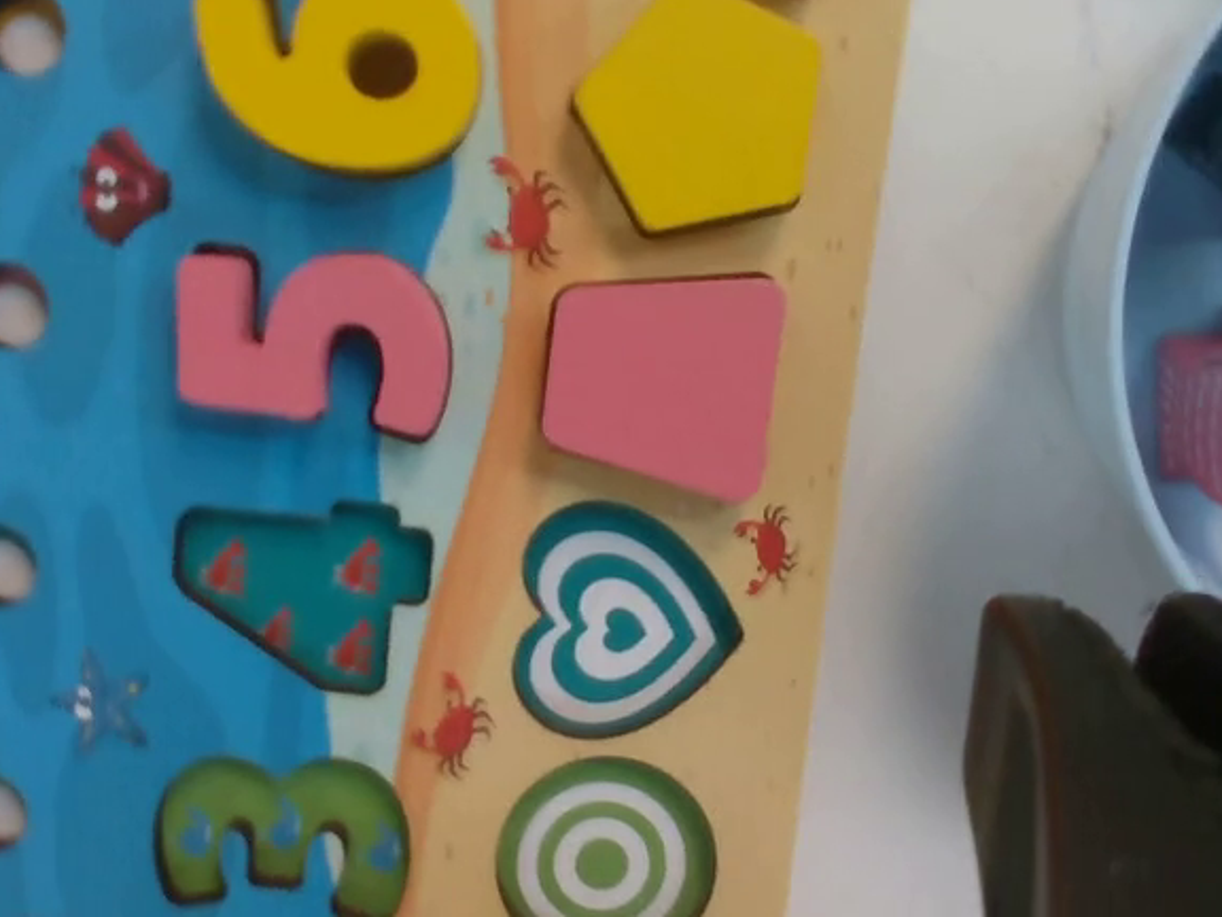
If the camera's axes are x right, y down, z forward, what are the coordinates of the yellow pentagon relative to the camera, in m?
[0.010, -0.044, 0.182]
